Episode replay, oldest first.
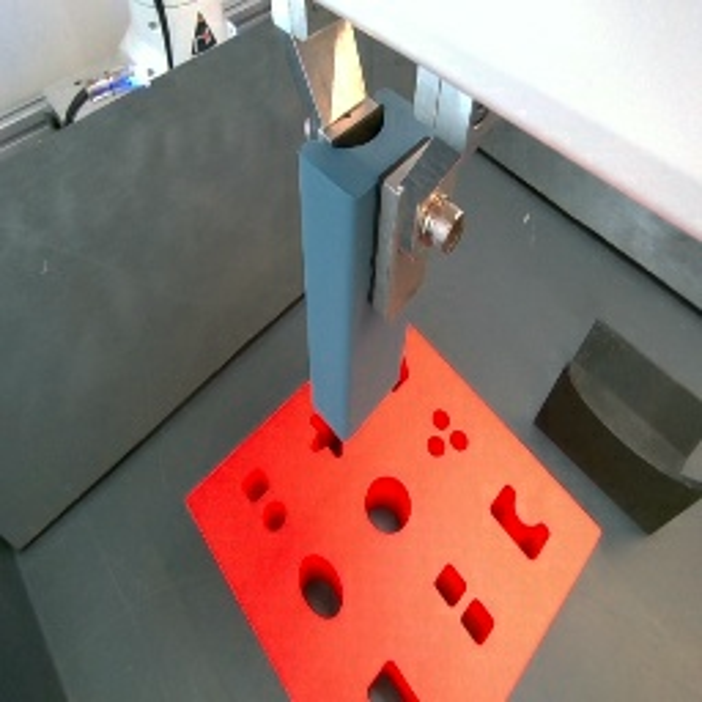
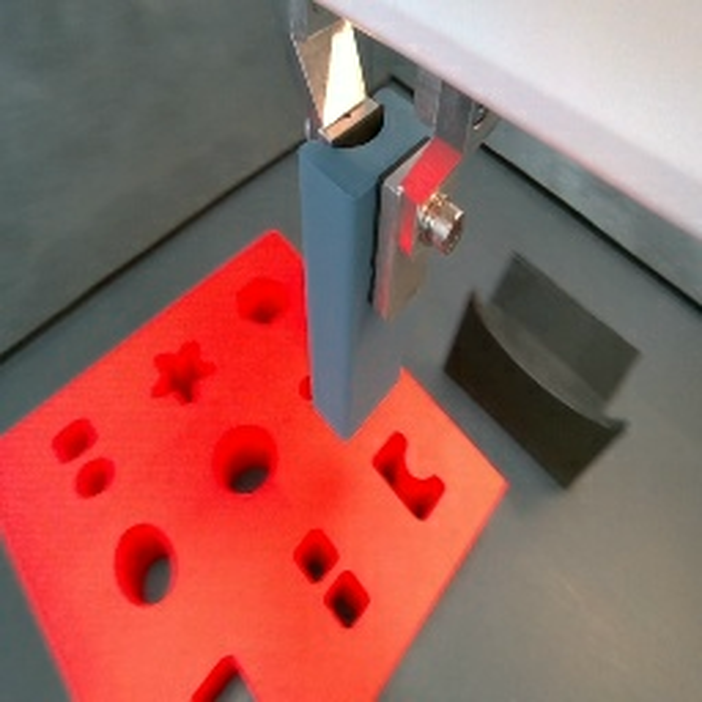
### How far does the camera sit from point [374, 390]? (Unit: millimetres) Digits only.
187

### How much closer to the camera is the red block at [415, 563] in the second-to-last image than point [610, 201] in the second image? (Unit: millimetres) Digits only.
133

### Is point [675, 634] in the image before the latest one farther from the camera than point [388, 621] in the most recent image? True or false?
True

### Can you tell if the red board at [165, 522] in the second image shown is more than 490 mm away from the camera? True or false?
False

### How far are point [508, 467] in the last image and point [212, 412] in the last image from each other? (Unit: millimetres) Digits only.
222

